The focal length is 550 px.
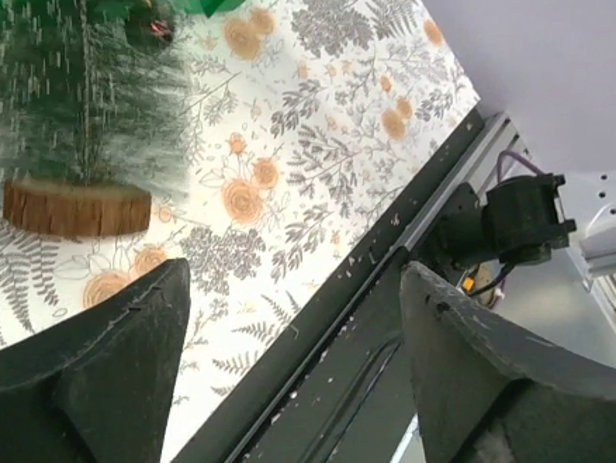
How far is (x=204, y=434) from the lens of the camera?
410mm

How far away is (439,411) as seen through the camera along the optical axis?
0.11 meters

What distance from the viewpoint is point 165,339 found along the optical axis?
12.6 cm

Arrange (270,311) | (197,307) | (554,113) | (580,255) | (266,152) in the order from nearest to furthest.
(197,307) → (270,311) → (266,152) → (554,113) → (580,255)

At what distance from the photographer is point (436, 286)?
121 mm

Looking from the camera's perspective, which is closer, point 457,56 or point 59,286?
point 59,286

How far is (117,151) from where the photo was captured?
31.1cm

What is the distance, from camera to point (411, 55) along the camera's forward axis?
0.73 m

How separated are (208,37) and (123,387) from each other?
1.526ft

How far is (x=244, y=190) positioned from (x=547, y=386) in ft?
1.42

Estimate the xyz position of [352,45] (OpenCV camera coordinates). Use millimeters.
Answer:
(53, -224, 650)

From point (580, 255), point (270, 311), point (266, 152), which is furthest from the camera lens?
point (580, 255)

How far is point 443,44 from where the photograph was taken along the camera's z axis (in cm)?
80.0

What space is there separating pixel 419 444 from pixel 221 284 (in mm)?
262

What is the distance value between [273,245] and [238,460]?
0.18 m

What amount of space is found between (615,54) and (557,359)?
31.45 inches

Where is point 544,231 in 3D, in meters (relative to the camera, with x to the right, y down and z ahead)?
(0.232, 0.000, 0.539)

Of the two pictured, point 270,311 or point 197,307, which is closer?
point 197,307

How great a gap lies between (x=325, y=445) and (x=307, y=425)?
0.96 inches

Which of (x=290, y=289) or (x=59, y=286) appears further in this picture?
(x=290, y=289)

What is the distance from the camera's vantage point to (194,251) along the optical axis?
0.44m

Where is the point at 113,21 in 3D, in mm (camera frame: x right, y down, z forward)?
(-107, -115, 291)

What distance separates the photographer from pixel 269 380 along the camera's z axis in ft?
1.50
